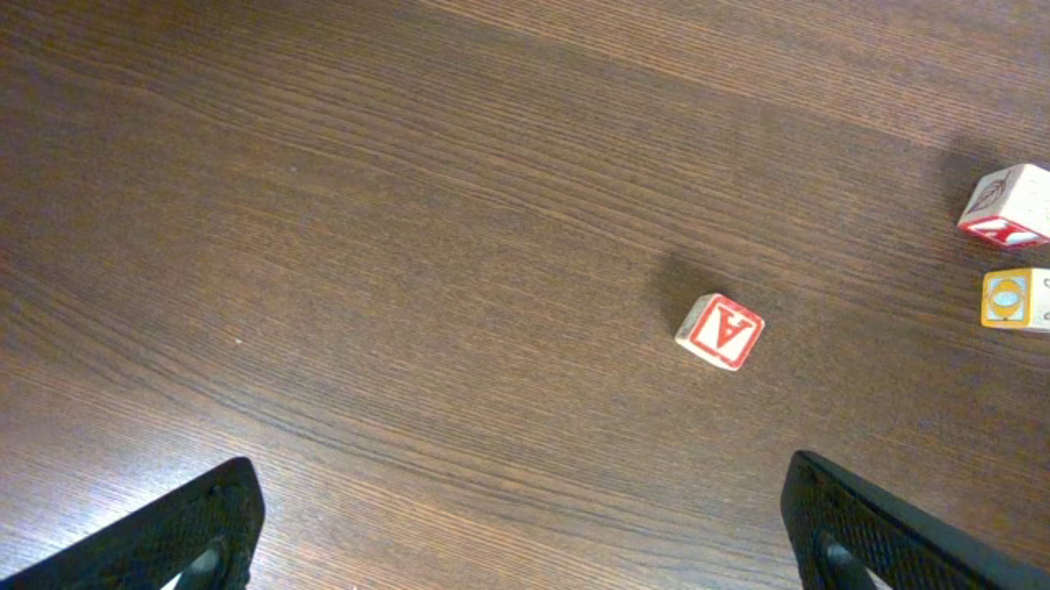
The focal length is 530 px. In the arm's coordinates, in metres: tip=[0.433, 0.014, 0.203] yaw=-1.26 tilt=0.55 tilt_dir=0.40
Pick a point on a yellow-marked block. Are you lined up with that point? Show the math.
Yellow-marked block: at (1014, 300)
Where the gripper would land: (544, 388)
Offset right in the picture ~ 0.242 m
Offset up in the picture ~ 0.048 m
Picture right, in the arm's axes = (cos(yaw), sin(yaw)) = (cos(-1.26), sin(-1.26)) = (0.306, -0.952)
Picture up, in the arm's axes = (-sin(yaw), cos(yaw)) = (0.952, 0.306)
Move = offset right * picture right + offset up * picture up = 0.242 * (0.306, -0.952) + 0.048 * (0.952, 0.306) = (0.120, -0.216) m
New position = tip + move = (0.433, 0.014) + (0.120, -0.216) = (0.553, -0.202) m
Length of the move = sqrt(0.120**2 + (-0.216)**2) = 0.247 m
Lined up (within 0.02 m)? 0.247 >= 0.02, so no
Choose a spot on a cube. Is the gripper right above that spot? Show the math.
Cube: at (719, 330)
Where the gripper would land: (544, 388)
Offset right in the picture ~ 0.089 m
Offset up in the picture ~ 0.033 m
Picture right, in the arm's axes = (cos(yaw), sin(yaw)) = (cos(-1.26), sin(-1.26)) = (0.306, -0.952)
Picture up, in the arm's axes = (-sin(yaw), cos(yaw)) = (0.952, 0.306)
Move = offset right * picture right + offset up * picture up = 0.089 * (0.306, -0.952) + 0.033 * (0.952, 0.306) = (0.059, -0.075) m
New position = tip + move = (0.433, 0.014) + (0.059, -0.075) = (0.492, -0.061) m
Length of the move = sqrt(0.059**2 + (-0.075)**2) = 0.095 m
Lined up (within 0.02 m)? 0.095 >= 0.02, so no
